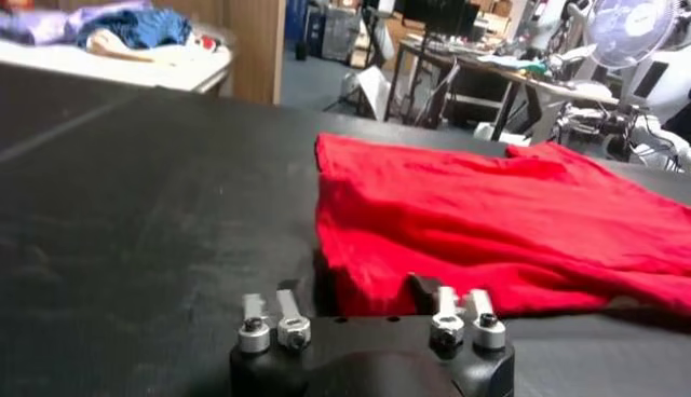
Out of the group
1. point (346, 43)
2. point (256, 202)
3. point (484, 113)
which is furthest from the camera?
point (346, 43)

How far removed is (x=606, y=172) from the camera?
55.2cm

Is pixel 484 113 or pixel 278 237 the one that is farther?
pixel 484 113

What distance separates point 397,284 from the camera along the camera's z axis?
0.735ft

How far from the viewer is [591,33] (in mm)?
1427

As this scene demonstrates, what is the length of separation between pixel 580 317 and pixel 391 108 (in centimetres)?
329.5

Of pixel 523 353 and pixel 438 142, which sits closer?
pixel 523 353

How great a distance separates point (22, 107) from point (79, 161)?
16.2 centimetres

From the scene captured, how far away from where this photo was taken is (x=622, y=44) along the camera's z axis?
1409 millimetres

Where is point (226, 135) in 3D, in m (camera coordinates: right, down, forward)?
(-0.147, -0.079, 0.434)

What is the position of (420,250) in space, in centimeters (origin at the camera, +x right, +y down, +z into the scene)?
(5.7, 3.9, 27.2)

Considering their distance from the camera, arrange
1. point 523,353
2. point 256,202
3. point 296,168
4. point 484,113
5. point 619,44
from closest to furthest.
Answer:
point 523,353
point 256,202
point 296,168
point 619,44
point 484,113

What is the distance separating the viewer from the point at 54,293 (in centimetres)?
19.5

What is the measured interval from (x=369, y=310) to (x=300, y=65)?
5490mm

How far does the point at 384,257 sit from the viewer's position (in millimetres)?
257

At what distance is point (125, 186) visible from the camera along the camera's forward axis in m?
0.301

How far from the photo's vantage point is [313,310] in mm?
220

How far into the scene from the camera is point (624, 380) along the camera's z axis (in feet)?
0.691

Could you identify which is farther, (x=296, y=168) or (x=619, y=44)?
(x=619, y=44)

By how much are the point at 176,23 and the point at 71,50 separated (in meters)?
0.203

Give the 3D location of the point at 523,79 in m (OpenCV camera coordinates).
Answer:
(0.825, -0.561, 1.640)

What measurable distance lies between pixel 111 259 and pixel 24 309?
4.9cm

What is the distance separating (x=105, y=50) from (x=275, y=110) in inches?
15.11
